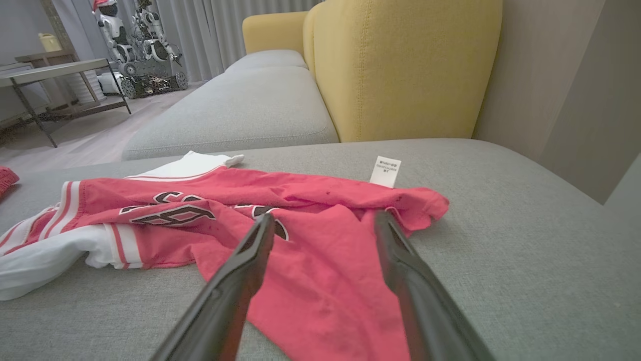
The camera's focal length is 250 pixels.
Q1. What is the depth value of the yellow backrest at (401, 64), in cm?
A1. 47.6 cm

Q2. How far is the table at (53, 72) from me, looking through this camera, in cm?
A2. 147.2 cm

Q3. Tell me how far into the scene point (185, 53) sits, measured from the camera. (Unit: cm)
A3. 316.0 cm

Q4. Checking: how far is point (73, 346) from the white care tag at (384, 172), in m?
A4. 0.299 m

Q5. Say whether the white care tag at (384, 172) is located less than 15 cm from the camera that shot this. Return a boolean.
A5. false

